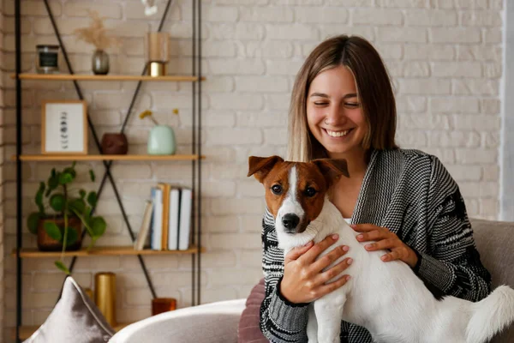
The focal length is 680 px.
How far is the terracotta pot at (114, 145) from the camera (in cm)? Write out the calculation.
Endpoints: (100, 143), (128, 143)
Physical size ≈ 13.5 cm
Size in the image = 128 - 100 = 28 px
Depth = focal length · physical size / size in the image = 680 · 13.5 / 28 = 327.9 cm
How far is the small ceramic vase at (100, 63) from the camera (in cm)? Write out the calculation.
Endpoints: (100, 49), (100, 75)
Physical size ≈ 12.5 cm
Size in the image = 75 - 49 = 26 px
Depth = focal length · physical size / size in the image = 680 · 12.5 / 26 = 326.9 cm
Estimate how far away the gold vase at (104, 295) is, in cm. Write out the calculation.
Endpoints: (111, 272), (111, 326)
Physical size ≈ 27.1 cm
Size in the image = 326 - 272 = 54 px
Depth = focal length · physical size / size in the image = 680 · 27.1 / 54 = 341.3 cm
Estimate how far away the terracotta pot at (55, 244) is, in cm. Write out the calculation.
Endpoints: (36, 233), (82, 233)
Physical size ≈ 22.1 cm
Size in the image = 82 - 36 = 46 px
Depth = focal length · physical size / size in the image = 680 · 22.1 / 46 = 326.7 cm
